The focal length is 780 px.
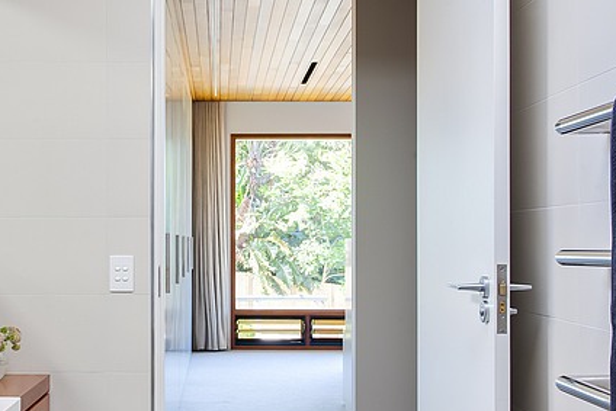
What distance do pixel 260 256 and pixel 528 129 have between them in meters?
6.29

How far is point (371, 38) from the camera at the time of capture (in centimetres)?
379

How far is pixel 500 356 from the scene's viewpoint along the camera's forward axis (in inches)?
70.2

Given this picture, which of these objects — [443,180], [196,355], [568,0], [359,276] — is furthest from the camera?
[196,355]

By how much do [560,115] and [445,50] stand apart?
53 centimetres

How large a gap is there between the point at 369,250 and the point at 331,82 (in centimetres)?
357

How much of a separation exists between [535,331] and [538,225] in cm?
25

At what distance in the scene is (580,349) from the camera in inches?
65.3

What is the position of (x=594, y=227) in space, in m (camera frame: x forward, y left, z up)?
(1.59, -0.55, -0.04)

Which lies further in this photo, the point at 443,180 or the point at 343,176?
the point at 343,176

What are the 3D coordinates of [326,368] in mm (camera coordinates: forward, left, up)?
(6942, -156, -1444)

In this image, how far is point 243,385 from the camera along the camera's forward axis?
6058 mm

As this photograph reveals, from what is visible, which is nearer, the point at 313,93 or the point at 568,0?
the point at 568,0

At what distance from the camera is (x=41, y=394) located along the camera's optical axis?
228 cm

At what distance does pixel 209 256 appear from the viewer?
7.85m

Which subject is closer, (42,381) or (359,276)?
(42,381)

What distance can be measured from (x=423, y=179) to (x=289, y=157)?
19.0 feet

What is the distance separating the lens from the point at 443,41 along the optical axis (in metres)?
2.24

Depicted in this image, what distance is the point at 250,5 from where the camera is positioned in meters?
4.52

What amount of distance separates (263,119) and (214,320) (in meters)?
2.12

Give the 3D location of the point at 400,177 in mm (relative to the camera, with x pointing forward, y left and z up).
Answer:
(3769, -428, 128)

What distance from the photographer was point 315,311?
8091 mm

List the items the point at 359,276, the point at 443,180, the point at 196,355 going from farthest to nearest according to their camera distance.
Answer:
the point at 196,355 → the point at 359,276 → the point at 443,180
